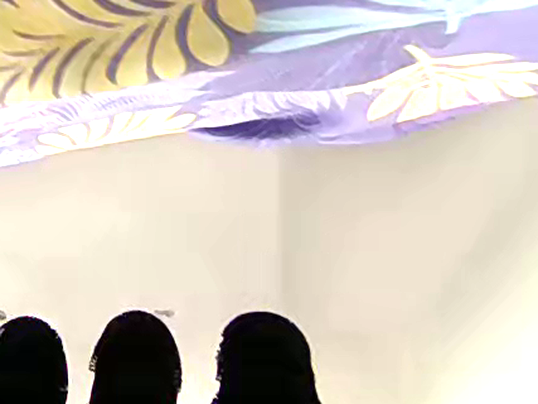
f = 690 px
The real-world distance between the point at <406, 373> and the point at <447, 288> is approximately 9 cm.
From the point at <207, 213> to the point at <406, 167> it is 19 cm.
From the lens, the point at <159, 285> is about 62 cm away.
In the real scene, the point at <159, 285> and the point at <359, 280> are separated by 18 cm, point to point.
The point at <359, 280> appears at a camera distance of 66 cm.
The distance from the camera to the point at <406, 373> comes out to 66 cm.
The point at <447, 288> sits 68 cm from the camera.
